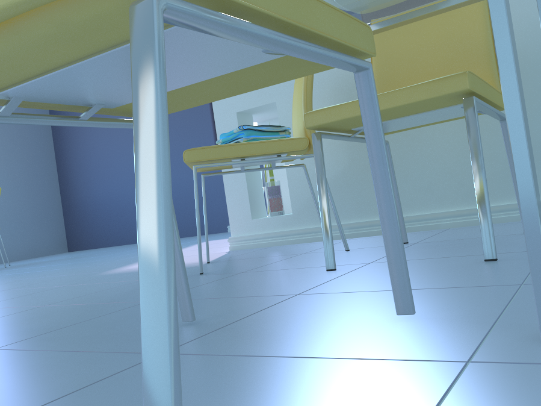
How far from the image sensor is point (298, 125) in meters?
1.89

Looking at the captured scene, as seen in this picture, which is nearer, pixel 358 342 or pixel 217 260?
pixel 358 342

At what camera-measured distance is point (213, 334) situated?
768 millimetres

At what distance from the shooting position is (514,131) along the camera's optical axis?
1.65 ft

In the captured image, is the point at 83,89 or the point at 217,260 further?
the point at 217,260

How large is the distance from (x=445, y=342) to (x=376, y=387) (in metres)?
0.13

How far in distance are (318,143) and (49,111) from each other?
6.18m

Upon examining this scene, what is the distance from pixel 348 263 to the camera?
135 centimetres

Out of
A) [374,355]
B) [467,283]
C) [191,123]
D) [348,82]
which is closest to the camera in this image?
[374,355]

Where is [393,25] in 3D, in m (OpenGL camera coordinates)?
(0.28, 0.41, -1.21)

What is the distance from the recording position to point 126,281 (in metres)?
1.77

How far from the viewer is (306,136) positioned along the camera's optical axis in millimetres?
1729

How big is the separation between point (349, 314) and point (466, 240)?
819 mm

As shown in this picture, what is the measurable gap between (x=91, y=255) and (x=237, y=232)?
238cm

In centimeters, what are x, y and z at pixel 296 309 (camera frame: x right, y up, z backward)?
(4, -17, -86)

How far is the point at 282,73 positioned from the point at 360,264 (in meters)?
0.72

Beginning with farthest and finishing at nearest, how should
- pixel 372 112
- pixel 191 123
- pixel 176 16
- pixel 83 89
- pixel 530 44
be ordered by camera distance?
pixel 191 123, pixel 530 44, pixel 372 112, pixel 83 89, pixel 176 16

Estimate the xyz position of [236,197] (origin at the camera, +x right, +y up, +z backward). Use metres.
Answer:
(-0.16, 0.02, -2.46)

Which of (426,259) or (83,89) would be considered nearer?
(83,89)

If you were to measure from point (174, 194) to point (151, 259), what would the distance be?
539cm

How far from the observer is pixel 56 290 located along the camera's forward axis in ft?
5.97

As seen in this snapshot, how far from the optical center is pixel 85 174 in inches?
251

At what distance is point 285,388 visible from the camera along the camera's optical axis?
1.61 feet
